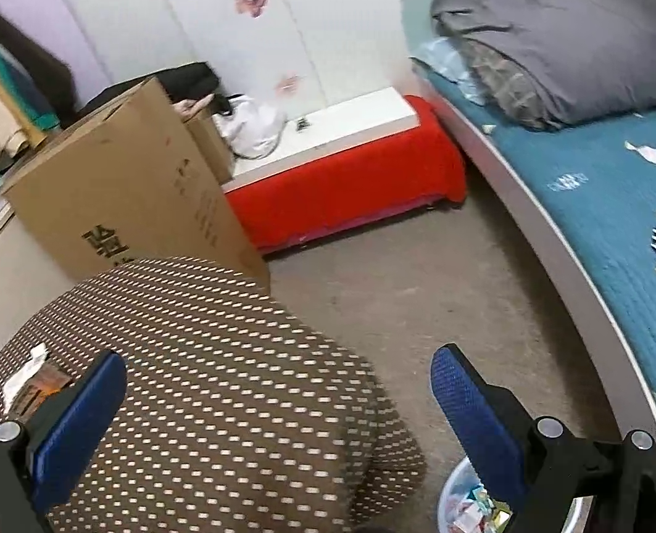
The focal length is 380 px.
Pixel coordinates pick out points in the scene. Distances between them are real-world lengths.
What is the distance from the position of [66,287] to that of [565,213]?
4.201 feet

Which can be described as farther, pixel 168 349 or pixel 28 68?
pixel 28 68

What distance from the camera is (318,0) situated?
110.1cm

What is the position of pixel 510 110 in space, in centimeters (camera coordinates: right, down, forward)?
(45.4, -36.5, 79.0)

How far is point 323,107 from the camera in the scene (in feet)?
4.557

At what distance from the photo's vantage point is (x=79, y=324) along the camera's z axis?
392 mm

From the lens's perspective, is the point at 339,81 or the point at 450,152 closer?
the point at 450,152

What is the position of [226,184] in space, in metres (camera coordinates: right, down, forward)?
(-0.334, -0.274, 1.215)

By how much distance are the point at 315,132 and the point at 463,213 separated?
0.601 meters

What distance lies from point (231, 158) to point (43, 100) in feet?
2.249

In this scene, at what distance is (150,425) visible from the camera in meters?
0.262

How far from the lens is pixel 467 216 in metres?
1.292

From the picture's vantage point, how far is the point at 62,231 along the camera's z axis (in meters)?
0.825

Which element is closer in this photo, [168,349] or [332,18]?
[168,349]

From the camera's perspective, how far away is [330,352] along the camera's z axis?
0.932 feet

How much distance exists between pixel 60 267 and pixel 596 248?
51.39 inches

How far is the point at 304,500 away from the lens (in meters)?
0.195
